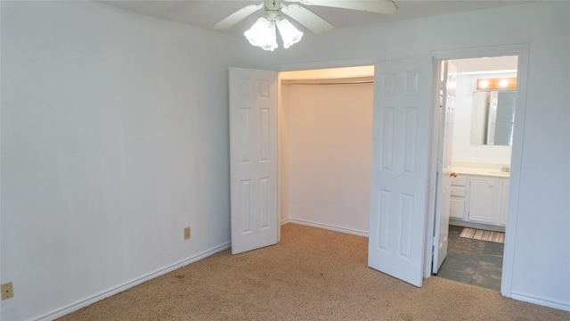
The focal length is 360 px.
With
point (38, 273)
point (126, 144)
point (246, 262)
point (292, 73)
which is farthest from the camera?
point (292, 73)

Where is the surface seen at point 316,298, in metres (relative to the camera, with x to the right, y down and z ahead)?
(0.26, 1.12, 2.94)

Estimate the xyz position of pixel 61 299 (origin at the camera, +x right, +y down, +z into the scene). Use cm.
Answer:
(-164, 102, 265)

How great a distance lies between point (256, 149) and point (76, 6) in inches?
80.8

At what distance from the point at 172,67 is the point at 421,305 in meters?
2.94

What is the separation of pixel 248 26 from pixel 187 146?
4.30 ft

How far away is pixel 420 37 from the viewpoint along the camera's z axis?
3.13 meters

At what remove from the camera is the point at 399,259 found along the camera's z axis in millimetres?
3299

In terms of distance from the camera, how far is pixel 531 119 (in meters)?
2.75

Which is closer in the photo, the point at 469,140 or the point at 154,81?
the point at 154,81

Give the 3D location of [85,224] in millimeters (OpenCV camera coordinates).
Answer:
(-1528, 487, 2760)

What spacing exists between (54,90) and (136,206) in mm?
1117

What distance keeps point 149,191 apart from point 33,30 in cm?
147

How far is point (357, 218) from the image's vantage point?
4539 millimetres

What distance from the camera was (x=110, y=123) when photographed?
2871mm

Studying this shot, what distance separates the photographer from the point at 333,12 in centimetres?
302

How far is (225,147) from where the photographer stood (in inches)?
155

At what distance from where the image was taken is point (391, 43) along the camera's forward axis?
329 cm

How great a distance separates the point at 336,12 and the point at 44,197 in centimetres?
261

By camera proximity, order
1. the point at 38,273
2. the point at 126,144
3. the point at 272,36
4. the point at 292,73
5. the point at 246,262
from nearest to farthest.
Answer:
the point at 272,36
the point at 38,273
the point at 126,144
the point at 246,262
the point at 292,73

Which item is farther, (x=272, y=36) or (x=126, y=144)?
(x=126, y=144)

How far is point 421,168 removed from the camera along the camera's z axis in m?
3.09

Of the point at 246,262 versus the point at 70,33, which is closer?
the point at 70,33
